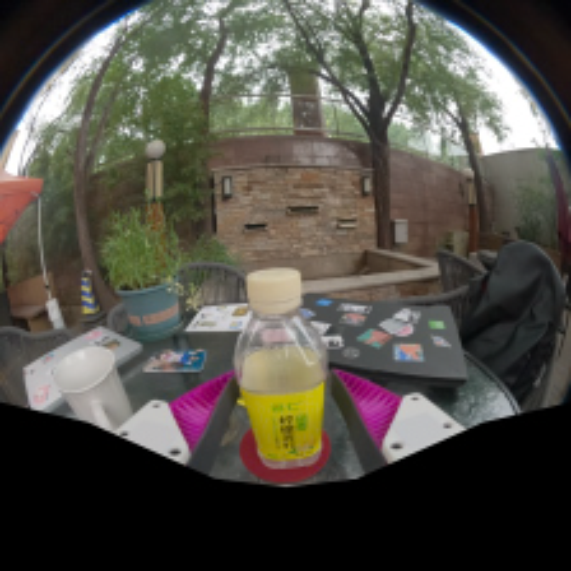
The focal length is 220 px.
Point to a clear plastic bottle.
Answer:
(284,383)

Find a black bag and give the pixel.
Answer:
(513, 317)

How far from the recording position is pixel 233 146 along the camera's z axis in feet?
9.102

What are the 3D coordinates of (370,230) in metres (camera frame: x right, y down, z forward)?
(1.408, -0.898, 3.481)

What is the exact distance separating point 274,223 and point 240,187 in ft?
2.382

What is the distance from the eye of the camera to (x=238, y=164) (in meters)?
2.867

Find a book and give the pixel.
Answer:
[217, 322]

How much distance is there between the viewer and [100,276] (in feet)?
7.716

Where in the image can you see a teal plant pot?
[149, 309]

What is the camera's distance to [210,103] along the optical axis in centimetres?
244.1

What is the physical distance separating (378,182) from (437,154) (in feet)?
6.960

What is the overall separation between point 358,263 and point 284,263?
1247mm

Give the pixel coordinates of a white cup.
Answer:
(90, 386)

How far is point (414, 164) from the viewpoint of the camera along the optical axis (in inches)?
131.02

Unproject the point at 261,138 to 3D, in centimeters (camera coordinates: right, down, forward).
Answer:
(-38.6, -218.7, 282.0)

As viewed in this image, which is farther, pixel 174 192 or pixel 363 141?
pixel 363 141

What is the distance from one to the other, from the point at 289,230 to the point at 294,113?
78.50 inches

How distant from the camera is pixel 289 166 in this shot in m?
3.014

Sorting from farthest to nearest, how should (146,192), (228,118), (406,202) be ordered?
(406,202), (228,118), (146,192)

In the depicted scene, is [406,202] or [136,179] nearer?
[136,179]

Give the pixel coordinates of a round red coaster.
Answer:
[286,475]

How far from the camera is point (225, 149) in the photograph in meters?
2.762

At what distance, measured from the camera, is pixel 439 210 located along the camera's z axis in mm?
3668
